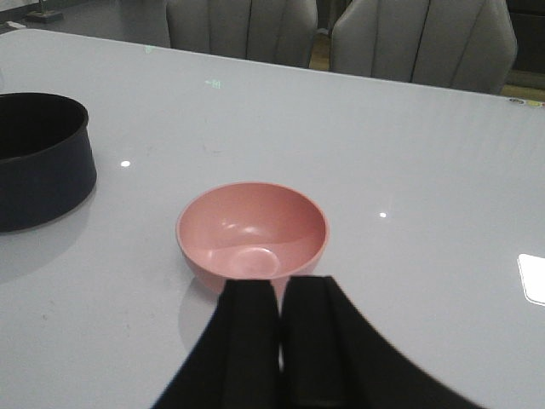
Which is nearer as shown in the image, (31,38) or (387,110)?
(387,110)

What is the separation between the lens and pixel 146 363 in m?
0.318

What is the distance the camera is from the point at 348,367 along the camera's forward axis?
0.078 metres

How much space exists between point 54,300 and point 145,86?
0.497 m

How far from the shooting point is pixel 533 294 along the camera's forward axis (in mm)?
394

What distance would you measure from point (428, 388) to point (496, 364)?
0.318 metres

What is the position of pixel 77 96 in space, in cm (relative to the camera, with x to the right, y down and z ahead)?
(-32.6, -16.5, 71.5)

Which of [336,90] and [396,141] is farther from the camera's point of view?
[336,90]

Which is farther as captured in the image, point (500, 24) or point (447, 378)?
point (500, 24)

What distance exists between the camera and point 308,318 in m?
0.097

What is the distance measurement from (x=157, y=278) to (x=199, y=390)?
33.0 centimetres

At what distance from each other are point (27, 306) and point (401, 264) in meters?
0.341

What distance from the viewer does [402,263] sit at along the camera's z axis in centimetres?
41.9

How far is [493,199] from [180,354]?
41.1 cm

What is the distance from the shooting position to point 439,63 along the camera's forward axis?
1.187 metres

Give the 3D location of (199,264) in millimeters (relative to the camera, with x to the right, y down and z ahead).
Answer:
(-54, 54, 321)

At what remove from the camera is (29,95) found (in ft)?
1.656

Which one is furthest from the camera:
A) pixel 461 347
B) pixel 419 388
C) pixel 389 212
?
pixel 389 212

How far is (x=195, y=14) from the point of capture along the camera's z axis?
1325mm

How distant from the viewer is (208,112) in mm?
688

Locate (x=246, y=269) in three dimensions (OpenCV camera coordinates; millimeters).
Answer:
(-22, 70, 389)

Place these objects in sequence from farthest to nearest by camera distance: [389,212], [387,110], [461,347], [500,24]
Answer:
1. [500,24]
2. [387,110]
3. [389,212]
4. [461,347]

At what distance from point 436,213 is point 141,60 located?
671 millimetres
